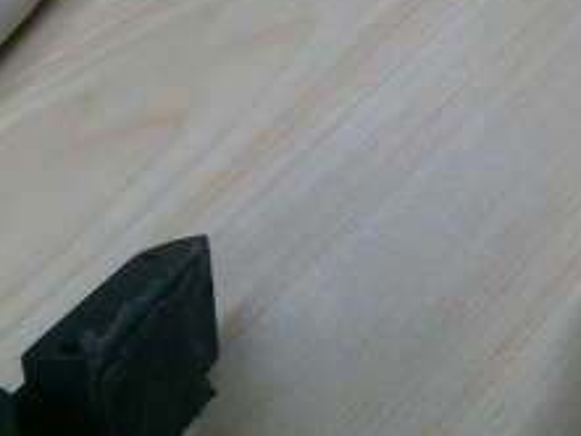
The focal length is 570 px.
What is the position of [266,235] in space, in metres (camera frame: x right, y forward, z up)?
(-0.004, 0.119, -0.004)

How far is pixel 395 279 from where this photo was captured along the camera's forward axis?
0.110m

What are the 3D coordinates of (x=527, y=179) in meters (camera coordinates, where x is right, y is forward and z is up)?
(0.051, 0.117, 0.008)

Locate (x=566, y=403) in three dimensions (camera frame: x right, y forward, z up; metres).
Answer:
(0.049, 0.094, -0.033)

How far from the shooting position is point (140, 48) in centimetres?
14.9

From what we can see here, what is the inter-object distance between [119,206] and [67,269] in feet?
0.053

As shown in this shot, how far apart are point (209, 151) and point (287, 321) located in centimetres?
4.4

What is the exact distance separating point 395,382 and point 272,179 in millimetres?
50

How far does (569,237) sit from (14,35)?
14.2 cm

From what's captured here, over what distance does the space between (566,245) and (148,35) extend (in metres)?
0.112

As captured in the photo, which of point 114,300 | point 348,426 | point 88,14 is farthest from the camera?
point 88,14

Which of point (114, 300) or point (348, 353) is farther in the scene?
point (348, 353)

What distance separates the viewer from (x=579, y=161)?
4.60 inches

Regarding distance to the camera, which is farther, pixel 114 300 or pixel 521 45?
pixel 521 45

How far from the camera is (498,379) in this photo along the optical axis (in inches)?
3.85

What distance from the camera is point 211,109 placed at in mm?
137

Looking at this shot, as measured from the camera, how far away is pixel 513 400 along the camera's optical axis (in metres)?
0.095

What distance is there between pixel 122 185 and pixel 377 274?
0.058 meters

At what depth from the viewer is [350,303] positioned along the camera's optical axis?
0.109m

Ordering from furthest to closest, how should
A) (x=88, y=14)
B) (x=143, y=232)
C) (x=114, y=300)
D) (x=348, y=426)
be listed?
(x=88, y=14)
(x=143, y=232)
(x=348, y=426)
(x=114, y=300)

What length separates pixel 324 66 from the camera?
0.456 feet

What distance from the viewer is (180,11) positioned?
0.154 meters

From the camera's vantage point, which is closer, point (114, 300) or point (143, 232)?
point (114, 300)
